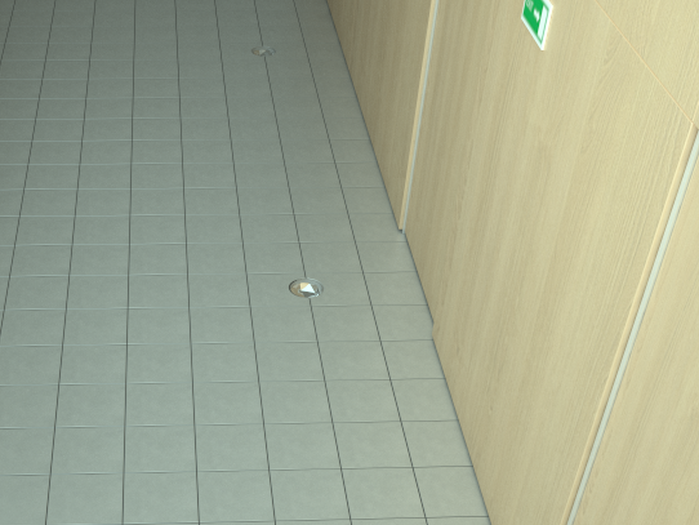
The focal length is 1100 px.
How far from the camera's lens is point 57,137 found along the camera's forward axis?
7382mm

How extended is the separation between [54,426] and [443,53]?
8.70 ft

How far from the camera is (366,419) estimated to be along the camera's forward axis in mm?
5159

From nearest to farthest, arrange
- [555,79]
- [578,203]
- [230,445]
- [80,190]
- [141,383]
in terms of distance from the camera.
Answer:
[578,203], [555,79], [230,445], [141,383], [80,190]

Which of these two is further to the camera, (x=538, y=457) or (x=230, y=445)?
(x=230, y=445)

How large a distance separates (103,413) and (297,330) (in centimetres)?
117

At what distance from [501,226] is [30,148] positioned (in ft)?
12.2

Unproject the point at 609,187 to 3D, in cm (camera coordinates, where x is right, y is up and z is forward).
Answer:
(78, 20, 358)

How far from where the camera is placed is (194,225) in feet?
21.5

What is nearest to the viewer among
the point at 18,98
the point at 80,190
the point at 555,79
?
the point at 555,79

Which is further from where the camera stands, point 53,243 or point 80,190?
point 80,190

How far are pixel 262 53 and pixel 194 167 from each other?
1.88m

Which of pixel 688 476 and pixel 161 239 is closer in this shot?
pixel 688 476

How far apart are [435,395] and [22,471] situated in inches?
78.7

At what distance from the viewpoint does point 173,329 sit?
18.5 feet

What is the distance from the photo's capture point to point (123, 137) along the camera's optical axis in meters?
7.45

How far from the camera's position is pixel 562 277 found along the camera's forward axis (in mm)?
3934

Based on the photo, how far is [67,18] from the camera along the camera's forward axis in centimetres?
911

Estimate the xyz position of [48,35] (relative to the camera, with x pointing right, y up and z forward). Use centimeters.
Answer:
(-231, 170, 880)

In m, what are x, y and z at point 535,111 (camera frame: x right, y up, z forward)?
(0.66, 0.51, 4.31)

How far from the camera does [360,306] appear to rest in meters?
5.97

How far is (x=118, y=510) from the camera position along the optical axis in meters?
4.49

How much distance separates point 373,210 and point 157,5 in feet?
11.7
